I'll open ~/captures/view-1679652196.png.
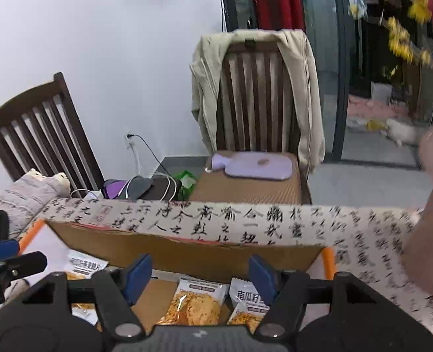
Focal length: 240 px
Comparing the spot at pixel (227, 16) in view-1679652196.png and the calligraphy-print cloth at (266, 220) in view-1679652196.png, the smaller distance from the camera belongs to the calligraphy-print cloth at (266, 220) in view-1679652196.png.
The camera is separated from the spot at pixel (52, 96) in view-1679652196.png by 0.762 m.
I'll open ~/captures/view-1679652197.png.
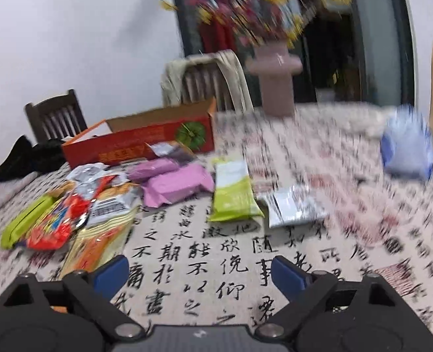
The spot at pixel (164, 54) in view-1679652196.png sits 1.386 m from the camera.
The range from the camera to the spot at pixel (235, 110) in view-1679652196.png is 1.012 m.
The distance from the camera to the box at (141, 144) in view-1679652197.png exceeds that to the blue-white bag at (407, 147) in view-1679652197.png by 0.185 m.
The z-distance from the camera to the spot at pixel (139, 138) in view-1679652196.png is 1.469 m.
